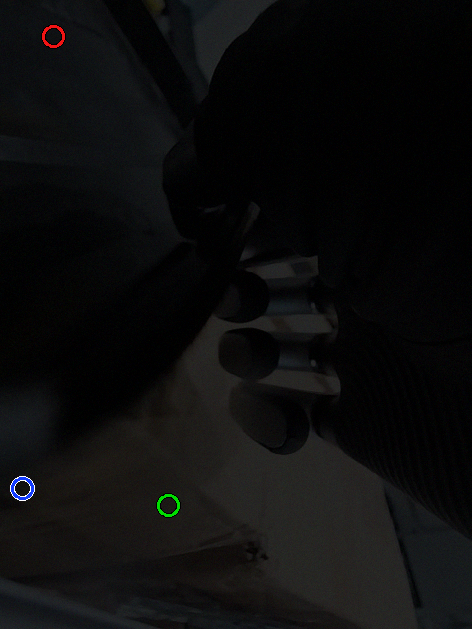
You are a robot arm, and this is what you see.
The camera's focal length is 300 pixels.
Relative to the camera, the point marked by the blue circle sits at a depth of 9.6 cm.
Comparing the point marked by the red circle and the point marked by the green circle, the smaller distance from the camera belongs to the point marked by the green circle.
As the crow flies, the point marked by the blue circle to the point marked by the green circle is 5.0 cm.
